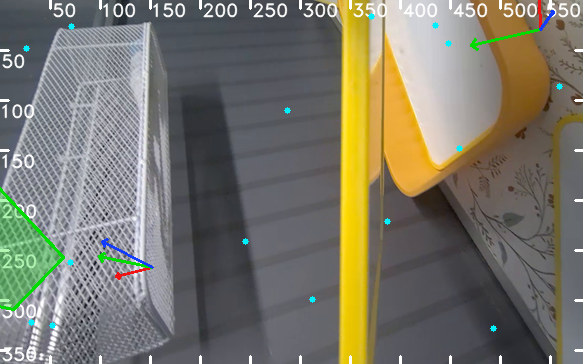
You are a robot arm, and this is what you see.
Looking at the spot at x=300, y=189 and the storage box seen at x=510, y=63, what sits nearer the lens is the storage box seen at x=510, y=63.
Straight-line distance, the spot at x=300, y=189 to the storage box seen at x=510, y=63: 33.0 cm.
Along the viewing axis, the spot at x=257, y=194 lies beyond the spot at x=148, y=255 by 19.4 cm.
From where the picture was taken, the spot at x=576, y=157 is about 26.1 cm away.
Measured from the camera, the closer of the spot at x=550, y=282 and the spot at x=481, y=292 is the spot at x=550, y=282.
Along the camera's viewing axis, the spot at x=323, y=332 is 40.5 cm out.
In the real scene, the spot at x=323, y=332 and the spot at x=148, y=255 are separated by 19.8 cm, point to point.
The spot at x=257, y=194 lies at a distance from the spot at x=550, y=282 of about 36.5 cm.
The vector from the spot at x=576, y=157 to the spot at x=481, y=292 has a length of 22.2 cm.
